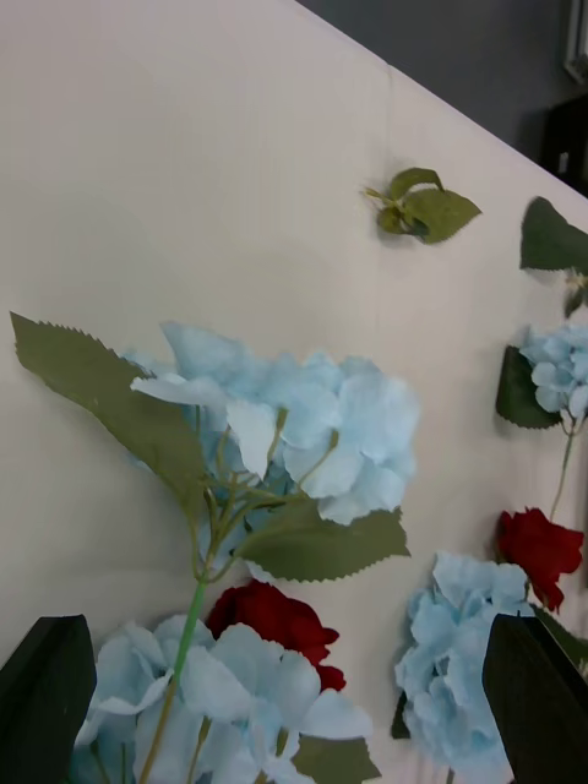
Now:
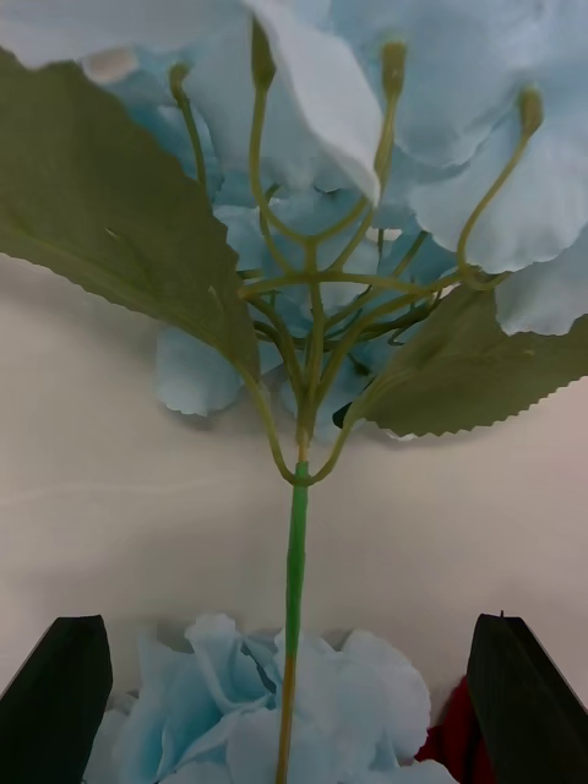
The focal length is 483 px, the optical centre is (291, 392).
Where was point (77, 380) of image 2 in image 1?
out of view
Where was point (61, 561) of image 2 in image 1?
out of view
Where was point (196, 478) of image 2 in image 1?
[17, 454]
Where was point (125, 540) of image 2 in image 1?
out of view
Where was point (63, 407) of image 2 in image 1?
out of view
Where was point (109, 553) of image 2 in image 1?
out of view
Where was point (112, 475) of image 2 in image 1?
out of view
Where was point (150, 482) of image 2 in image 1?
out of view
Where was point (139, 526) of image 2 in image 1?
out of view
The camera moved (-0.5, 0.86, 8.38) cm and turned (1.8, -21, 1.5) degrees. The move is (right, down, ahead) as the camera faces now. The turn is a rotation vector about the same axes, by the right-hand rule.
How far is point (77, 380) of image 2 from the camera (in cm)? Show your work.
Match in image 1: out of view, so can't triangulate
Estimated depth ≈ 16.4 cm
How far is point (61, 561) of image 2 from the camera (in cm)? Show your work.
Match in image 1: out of view, so can't triangulate
Estimated depth ≈ 16.4 cm
